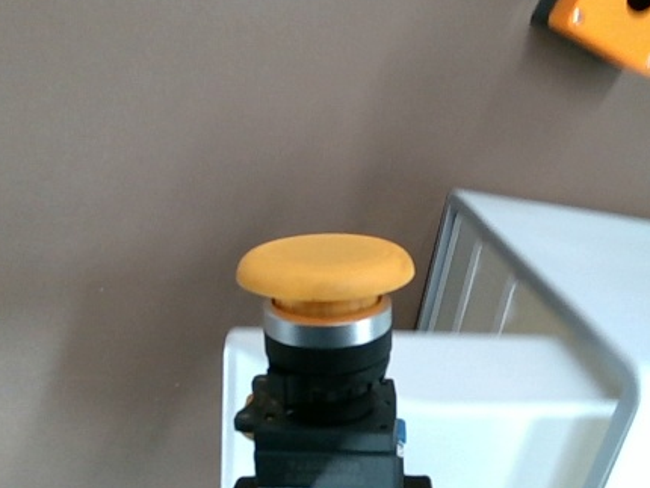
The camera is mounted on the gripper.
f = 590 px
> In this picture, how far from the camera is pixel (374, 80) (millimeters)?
448 mm.
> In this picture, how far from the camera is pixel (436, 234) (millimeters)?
499 mm.
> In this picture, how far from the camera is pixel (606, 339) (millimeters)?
241 mm.
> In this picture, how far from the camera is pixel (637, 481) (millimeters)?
236 mm.
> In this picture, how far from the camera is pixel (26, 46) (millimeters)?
422 mm.
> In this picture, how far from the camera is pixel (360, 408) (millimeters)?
134 mm.
